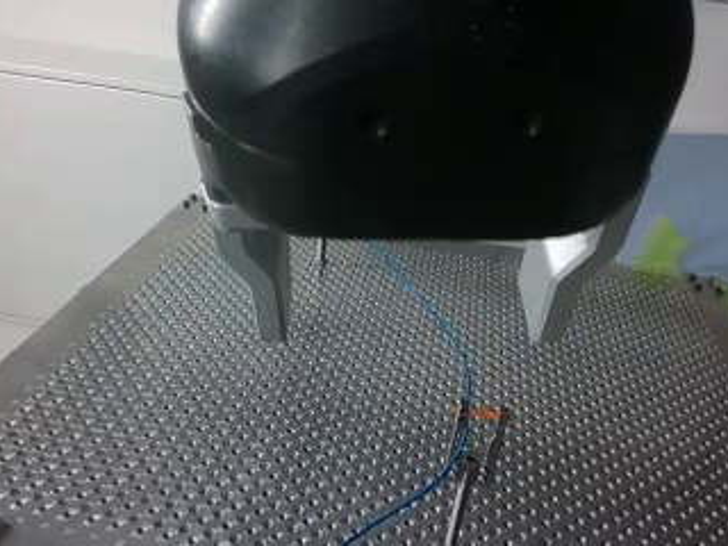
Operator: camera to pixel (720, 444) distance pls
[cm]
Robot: 68.9 cm.
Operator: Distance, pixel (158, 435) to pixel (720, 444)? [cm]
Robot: 54.4 cm.
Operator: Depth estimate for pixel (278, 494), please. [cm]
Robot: 56.9 cm.
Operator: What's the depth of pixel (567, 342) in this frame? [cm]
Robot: 83.0 cm.
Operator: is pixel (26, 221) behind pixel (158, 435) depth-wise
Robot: Yes.
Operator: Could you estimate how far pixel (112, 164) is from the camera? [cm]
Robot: 164.5 cm.
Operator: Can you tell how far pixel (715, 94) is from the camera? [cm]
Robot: 144.7 cm.
